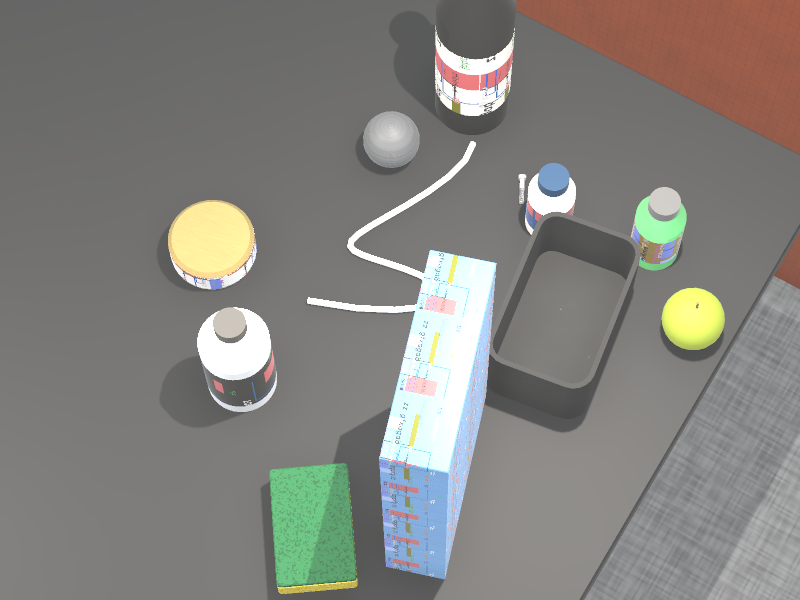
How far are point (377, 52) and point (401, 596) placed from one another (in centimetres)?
58.1

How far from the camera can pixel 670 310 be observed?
1879 mm

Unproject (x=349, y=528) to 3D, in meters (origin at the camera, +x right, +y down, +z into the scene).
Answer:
(-0.046, 0.210, 1.813)

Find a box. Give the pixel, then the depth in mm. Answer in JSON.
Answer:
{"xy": [436, 413], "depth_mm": 1564}

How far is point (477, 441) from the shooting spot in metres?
1.877

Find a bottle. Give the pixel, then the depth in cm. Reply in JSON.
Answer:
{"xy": [237, 359], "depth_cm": 179.5}

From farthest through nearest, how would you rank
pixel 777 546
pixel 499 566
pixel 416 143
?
1. pixel 777 546
2. pixel 416 143
3. pixel 499 566

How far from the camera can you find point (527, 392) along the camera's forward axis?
1.860 metres

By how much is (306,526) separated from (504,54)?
0.487 m

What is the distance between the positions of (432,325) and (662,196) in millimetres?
368

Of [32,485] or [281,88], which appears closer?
[32,485]

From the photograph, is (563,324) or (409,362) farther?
(563,324)

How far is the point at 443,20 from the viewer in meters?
1.845

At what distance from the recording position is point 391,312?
1.928 m

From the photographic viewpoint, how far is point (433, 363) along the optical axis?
1.581 m

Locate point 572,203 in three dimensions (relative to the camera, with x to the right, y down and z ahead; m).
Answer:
(0.167, -0.093, 1.906)

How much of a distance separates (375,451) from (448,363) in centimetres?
31.4

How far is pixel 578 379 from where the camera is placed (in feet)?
6.226

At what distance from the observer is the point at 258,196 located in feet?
6.512
